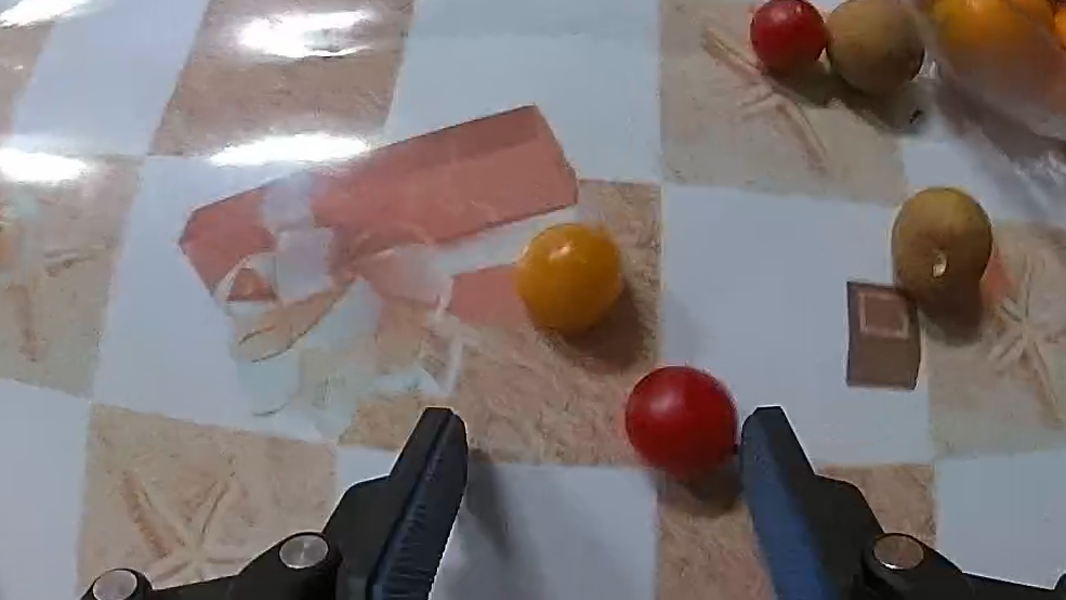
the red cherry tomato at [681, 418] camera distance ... 12.0 cm.
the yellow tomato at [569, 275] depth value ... 12.7 cm.
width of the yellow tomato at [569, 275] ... 2.2 cm.
